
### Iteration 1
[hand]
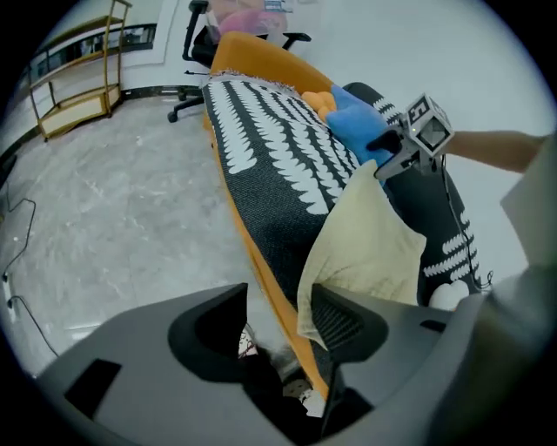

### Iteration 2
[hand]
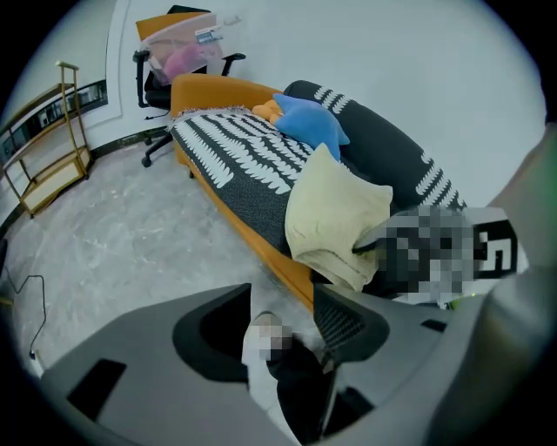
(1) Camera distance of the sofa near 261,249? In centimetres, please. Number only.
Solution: 26.2
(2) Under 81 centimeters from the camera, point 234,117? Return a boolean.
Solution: true
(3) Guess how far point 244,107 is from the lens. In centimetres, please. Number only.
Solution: 49.9
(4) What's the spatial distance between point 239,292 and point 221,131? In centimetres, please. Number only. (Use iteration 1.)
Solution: 27.6
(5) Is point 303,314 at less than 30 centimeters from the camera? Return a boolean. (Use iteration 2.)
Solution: false
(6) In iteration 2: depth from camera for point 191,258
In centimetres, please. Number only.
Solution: 43.4
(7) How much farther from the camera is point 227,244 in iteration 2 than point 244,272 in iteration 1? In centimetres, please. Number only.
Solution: 8.4
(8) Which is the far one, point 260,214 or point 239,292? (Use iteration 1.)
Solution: point 260,214
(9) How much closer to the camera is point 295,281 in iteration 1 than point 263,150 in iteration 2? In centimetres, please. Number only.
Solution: 16.0
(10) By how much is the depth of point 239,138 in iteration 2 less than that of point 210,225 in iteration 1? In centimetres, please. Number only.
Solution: 13.2
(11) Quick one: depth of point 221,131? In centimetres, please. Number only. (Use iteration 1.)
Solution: 21.6
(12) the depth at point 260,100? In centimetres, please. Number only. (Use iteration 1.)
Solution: 25.1
